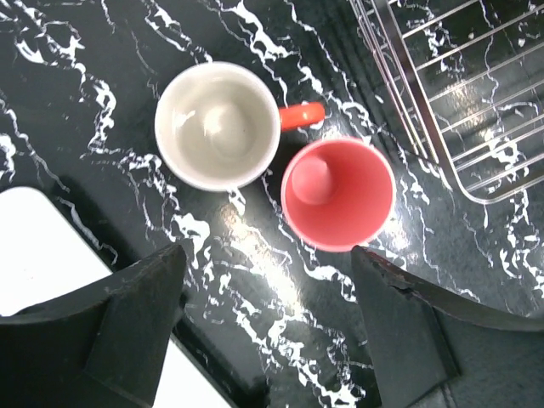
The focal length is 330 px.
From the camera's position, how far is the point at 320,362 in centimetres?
36.5

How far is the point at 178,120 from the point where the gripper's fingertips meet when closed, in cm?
14.4

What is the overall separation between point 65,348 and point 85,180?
0.304m

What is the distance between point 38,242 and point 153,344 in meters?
0.244

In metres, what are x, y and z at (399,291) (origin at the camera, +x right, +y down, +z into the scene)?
(0.036, 0.024, 0.094)

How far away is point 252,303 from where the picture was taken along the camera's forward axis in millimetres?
350

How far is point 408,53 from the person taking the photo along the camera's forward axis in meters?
0.304

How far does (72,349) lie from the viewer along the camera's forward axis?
0.208 ft

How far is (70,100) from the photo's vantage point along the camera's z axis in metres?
0.309

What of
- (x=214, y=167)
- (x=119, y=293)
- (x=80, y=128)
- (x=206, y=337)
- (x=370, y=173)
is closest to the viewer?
(x=119, y=293)

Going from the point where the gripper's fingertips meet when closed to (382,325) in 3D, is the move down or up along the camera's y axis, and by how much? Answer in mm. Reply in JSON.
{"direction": "down", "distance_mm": 20}

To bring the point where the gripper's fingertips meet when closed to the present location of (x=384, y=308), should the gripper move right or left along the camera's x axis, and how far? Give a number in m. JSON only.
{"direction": "right", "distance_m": 0.038}

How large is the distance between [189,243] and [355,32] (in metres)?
0.258

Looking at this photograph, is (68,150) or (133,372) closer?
(133,372)

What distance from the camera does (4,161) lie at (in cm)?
31.7

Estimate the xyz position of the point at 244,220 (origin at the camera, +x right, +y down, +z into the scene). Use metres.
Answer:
(-0.029, 0.014, 0.334)

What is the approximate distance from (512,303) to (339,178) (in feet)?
0.796

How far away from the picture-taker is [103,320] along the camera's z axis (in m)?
0.075

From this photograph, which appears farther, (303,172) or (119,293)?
(303,172)

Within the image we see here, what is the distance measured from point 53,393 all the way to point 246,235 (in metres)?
0.275

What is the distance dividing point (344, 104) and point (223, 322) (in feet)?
0.838

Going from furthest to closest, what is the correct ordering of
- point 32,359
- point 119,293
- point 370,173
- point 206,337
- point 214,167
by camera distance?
point 206,337 > point 214,167 > point 370,173 > point 119,293 > point 32,359

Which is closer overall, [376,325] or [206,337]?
[376,325]

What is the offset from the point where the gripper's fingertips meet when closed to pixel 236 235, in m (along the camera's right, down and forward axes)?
(-0.035, 0.010, 0.188)

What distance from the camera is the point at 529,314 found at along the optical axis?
36.3cm

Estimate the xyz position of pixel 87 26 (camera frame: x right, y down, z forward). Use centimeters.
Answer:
(-16.8, -16.4, 29.8)

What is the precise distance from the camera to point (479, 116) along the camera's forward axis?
322 mm
